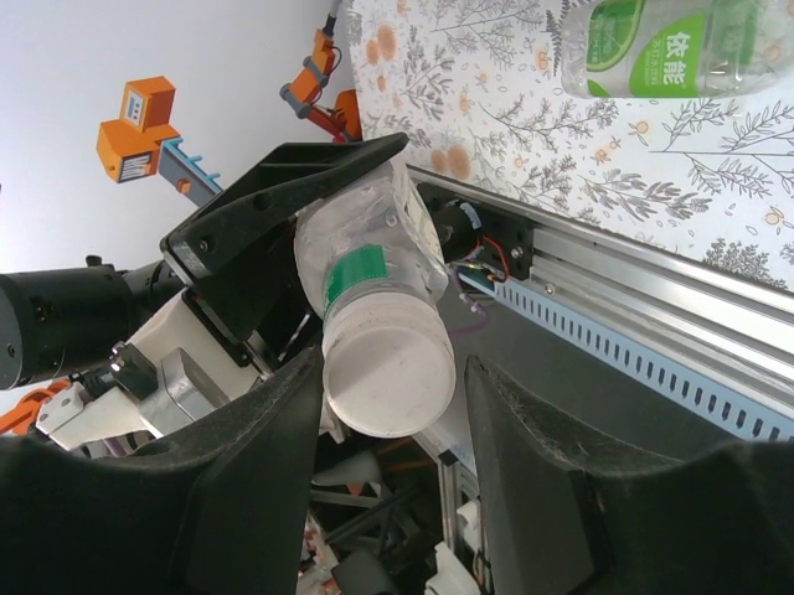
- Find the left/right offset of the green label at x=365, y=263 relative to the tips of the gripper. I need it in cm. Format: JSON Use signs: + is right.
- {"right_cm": -1.1}
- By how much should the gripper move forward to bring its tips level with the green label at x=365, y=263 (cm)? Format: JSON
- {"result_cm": 3.8}
